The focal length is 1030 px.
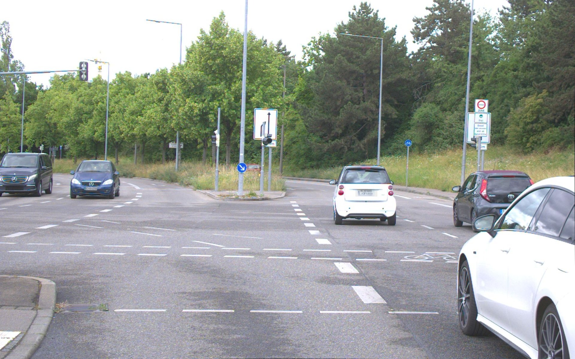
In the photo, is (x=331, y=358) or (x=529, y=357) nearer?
(x=529, y=357)

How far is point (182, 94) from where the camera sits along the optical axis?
6955 cm

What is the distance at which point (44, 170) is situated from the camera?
145 ft

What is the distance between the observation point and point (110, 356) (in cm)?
799

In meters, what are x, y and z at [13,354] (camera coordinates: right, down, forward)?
(-2.07, 1.35, 7.81)

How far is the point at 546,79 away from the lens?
74.9 m

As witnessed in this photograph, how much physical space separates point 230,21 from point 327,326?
5523 cm

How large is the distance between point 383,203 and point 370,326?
53.7ft

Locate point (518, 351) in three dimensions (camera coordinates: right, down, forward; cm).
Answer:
(189, 142, 833)

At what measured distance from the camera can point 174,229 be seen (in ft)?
76.4

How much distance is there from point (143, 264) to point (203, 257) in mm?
1561

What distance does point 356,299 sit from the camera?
1137cm

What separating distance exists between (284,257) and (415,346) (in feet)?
26.6

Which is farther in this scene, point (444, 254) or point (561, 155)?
point (561, 155)

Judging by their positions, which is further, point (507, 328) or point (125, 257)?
point (125, 257)

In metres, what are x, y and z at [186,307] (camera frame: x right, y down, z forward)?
(-1.03, 1.35, 10.62)

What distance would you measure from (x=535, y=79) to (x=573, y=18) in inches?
290

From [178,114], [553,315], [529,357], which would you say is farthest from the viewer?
[178,114]

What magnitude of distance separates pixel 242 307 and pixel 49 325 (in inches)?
89.8

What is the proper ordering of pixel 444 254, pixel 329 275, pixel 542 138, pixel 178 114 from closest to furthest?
pixel 329 275
pixel 444 254
pixel 542 138
pixel 178 114

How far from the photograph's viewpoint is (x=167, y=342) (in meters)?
8.71

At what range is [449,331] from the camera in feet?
30.4

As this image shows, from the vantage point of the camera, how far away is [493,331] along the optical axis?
800 centimetres
